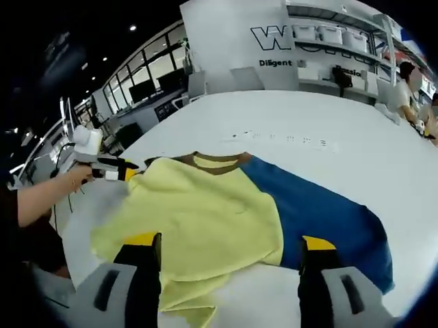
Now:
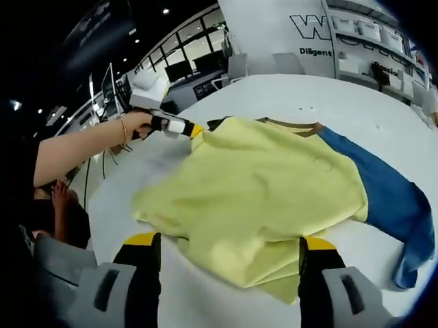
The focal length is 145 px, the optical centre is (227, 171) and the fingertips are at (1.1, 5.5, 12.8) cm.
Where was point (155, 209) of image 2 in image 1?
[106, 246]
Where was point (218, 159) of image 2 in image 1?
[146, 203]
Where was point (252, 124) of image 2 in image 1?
[175, 165]
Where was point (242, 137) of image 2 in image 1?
[165, 181]
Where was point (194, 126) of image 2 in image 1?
[126, 172]
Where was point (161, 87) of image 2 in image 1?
[95, 142]
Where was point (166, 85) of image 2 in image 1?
[100, 138]
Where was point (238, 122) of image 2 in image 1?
[163, 164]
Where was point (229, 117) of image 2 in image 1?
[156, 160]
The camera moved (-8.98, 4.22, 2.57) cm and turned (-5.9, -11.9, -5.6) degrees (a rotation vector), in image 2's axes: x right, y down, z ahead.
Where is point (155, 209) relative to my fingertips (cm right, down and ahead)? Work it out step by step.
Same point in image 1: (106, 246)
Lens distortion: too large to triangulate
Estimated depth ~ 21.1 cm
Right of the camera ~ -11.9 cm
Down from the camera ~ 6.3 cm
From the fingertips = (right, down, depth) - fingertips = (-11.9, 6.3, 21.1) - (1.1, 5.5, 12.8) = (-13.0, 0.8, 8.3) cm
Would closing now pinch that exact spot? no
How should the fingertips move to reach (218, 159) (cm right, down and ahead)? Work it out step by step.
Same point in image 1: (146, 203)
Lens distortion: too large to triangulate
Estimated depth ~ 25.6 cm
Right of the camera = (x - centre x) * depth / focal length = (218 - 227) * 25.6 / 145 = -1.6 cm
Down from the camera = (y - centre y) * depth / focal length = (159 - 171) * 25.6 / 145 = -2.1 cm
From the fingertips = (right, down, depth) - fingertips = (-1.6, -2.1, 25.6) - (1.1, 5.5, 12.8) = (-2.7, -7.6, 12.8) cm
Would closing now pinch that exact spot? no
